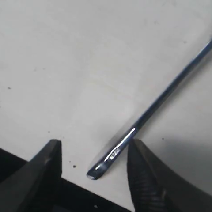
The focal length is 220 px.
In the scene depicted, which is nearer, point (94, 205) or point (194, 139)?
point (194, 139)

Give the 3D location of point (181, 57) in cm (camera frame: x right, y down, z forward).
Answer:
(3.9, -2.6, 11.5)

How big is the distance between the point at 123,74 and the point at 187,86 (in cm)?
3.6

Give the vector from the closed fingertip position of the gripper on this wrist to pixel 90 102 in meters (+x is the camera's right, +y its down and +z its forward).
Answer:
(-0.005, -0.029, 0.020)

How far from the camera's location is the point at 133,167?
106 mm

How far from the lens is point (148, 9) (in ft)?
0.35

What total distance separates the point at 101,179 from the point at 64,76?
0.09 m

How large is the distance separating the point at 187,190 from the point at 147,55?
7.0cm

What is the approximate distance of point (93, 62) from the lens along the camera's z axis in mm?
126

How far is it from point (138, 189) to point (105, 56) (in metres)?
0.07

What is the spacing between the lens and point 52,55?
0.13 m

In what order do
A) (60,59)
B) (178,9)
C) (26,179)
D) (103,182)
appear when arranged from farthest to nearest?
(103,182), (60,59), (178,9), (26,179)

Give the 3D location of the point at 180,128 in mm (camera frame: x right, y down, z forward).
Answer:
(46, 14, 139)

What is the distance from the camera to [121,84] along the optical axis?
0.427ft

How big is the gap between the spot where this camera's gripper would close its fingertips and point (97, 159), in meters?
0.05

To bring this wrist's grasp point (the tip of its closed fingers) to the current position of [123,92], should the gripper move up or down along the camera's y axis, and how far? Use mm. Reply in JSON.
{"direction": "up", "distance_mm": 35}

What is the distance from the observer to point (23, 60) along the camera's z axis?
0.440 feet

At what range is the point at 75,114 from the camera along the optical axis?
14.9 centimetres

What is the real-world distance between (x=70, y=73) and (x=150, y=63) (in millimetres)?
47

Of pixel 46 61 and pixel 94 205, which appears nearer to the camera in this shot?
pixel 46 61

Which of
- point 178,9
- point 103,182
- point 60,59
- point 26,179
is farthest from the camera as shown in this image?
point 103,182

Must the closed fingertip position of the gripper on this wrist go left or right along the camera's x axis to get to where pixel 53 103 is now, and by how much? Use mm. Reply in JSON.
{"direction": "left", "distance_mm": 30}

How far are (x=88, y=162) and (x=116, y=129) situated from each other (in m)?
0.04

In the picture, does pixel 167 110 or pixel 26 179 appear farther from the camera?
pixel 167 110

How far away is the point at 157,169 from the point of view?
0.09m

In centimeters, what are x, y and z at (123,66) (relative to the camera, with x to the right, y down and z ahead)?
(1.0, -2.3, 12.4)

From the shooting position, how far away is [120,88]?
0.432 ft
